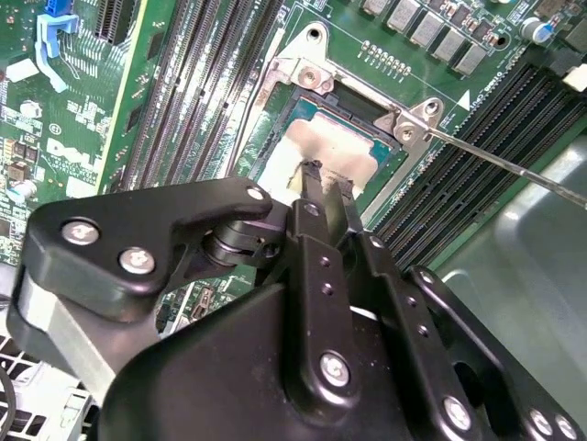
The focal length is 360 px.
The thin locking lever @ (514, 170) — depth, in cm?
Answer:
10.8
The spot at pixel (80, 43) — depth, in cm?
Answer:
13.8
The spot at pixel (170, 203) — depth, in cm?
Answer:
9.0
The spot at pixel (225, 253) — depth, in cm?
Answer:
11.0
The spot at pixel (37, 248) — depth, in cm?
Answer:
6.4
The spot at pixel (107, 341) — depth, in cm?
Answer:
6.4
